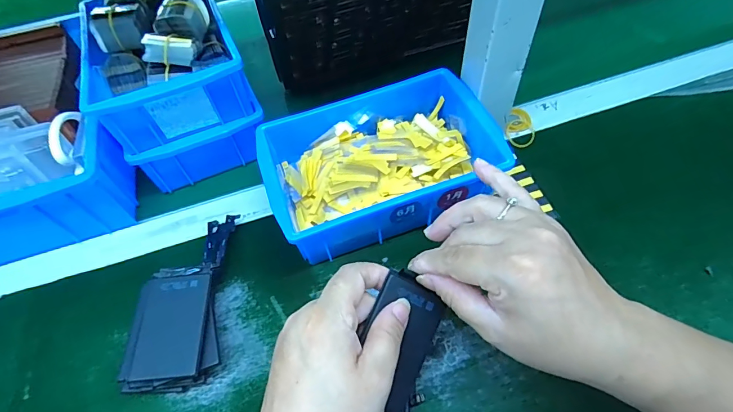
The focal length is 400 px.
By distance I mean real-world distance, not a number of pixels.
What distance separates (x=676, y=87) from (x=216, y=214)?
524mm

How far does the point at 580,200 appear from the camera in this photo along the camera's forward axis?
38.2cm

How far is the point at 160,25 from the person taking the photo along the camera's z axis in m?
0.369

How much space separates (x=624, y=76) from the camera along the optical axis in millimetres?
490

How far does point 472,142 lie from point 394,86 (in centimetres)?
9.8

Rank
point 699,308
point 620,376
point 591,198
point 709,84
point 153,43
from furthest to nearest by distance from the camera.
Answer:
point 709,84 > point 591,198 > point 153,43 > point 699,308 > point 620,376

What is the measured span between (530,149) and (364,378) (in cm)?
31.3

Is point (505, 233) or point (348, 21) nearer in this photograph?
point (505, 233)

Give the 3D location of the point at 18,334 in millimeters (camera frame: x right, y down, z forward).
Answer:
(-293, 108, 336)

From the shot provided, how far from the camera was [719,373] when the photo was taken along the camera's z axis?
0.203 meters

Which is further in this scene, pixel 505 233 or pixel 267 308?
pixel 267 308

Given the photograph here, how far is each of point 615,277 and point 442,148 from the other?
0.186 meters

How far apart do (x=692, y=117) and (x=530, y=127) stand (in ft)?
0.550

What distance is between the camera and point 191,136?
38.0 centimetres

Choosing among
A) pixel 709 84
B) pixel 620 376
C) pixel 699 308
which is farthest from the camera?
pixel 709 84

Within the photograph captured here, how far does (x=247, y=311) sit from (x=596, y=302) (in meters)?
0.259

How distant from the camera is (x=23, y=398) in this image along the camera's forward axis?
30.8 cm

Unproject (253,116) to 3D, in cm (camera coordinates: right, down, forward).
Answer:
(-11.0, -8.7, 38.8)

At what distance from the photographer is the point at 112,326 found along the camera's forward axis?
13.34 inches

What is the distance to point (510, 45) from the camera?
32.4 centimetres

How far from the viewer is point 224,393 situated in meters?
0.301

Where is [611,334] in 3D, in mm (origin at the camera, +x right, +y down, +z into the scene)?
(120, 63, 196)
